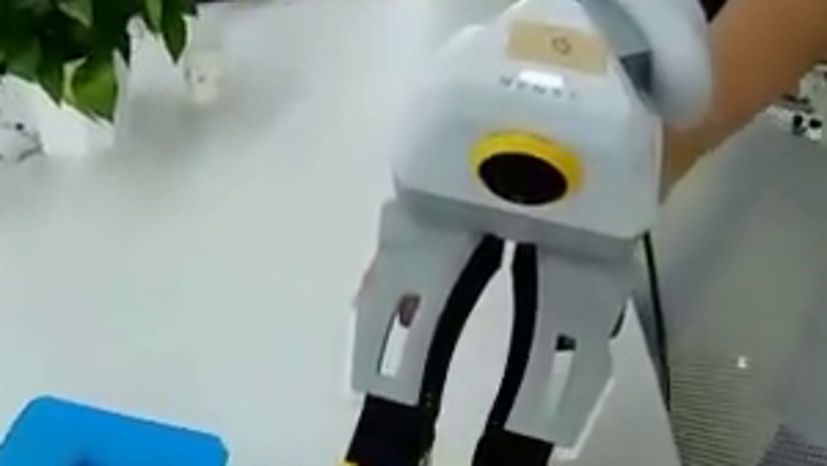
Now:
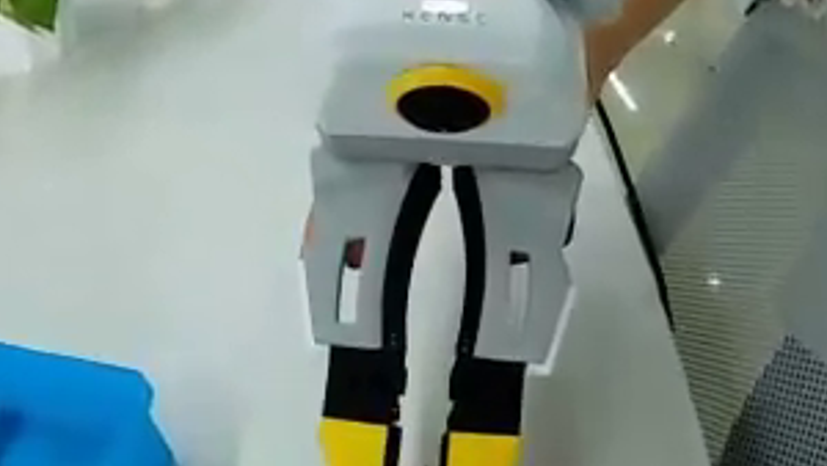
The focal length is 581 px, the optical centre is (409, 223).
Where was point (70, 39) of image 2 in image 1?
[125, 128]
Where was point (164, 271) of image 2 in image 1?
[226, 354]
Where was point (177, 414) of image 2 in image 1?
out of view
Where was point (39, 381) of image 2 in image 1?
[122, 443]
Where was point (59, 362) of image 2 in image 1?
[144, 428]
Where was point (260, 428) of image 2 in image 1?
out of view
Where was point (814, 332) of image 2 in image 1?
[796, 411]
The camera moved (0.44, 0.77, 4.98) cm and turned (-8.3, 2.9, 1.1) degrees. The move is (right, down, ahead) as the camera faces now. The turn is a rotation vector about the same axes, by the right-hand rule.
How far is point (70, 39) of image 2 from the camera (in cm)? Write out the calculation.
In image 1: (125, 128)
Lens distortion: too large to triangulate
Estimated depth ≈ 62.0 cm
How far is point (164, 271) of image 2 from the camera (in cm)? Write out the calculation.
In image 1: (226, 354)
Lens distortion: too large to triangulate
Estimated depth ≈ 31.4 cm
